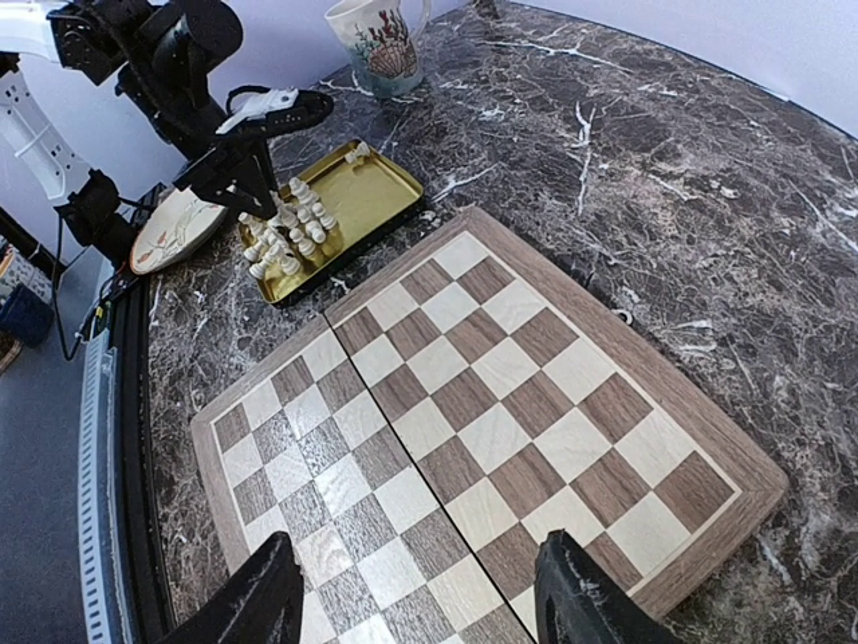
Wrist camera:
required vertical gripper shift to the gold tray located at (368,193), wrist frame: up by 1.1 centimeters
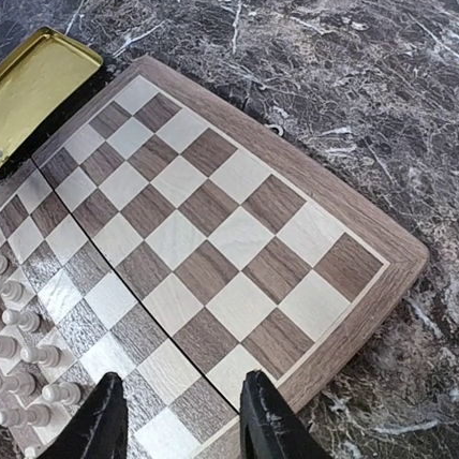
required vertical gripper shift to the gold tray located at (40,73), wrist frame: up by 5.4 centimeters
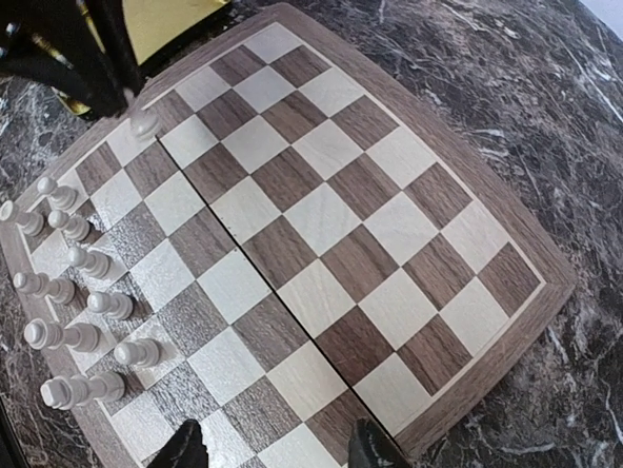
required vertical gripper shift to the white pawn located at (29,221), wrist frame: up by 1.9 centimeters
